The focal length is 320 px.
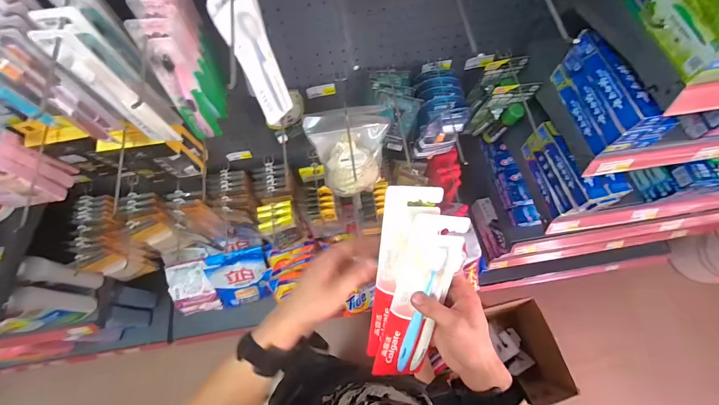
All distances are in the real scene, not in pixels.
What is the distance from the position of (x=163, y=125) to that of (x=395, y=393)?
0.554 m

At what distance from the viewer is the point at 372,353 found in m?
0.414

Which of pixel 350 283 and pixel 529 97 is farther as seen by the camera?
pixel 529 97

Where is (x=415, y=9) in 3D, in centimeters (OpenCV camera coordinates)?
(9.7, -33.3, 55.9)

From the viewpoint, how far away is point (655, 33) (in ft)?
1.345

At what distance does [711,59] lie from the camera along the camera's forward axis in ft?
1.166

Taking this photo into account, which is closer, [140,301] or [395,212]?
[395,212]

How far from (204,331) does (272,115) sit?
104.1 cm

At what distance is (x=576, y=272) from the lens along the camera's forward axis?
4.493 feet

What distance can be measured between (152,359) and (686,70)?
168.0 centimetres

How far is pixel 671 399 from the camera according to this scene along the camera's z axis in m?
1.376

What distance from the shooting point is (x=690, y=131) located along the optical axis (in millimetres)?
543

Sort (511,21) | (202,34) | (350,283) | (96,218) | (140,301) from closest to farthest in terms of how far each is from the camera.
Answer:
1. (350,283)
2. (202,34)
3. (511,21)
4. (96,218)
5. (140,301)

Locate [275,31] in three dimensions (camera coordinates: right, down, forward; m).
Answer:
(-0.145, -0.296, 0.558)

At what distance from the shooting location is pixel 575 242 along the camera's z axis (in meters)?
1.056

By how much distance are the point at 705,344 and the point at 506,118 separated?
4.958 ft

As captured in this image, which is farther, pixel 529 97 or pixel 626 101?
pixel 529 97

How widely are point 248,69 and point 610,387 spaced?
6.622 feet

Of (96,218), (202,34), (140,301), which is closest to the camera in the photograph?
(202,34)

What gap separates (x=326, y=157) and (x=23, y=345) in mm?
1197

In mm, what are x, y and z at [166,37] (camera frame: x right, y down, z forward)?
(-238, -203, 399)

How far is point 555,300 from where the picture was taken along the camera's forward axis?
5.387ft

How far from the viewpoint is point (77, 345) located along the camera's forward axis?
1.187m
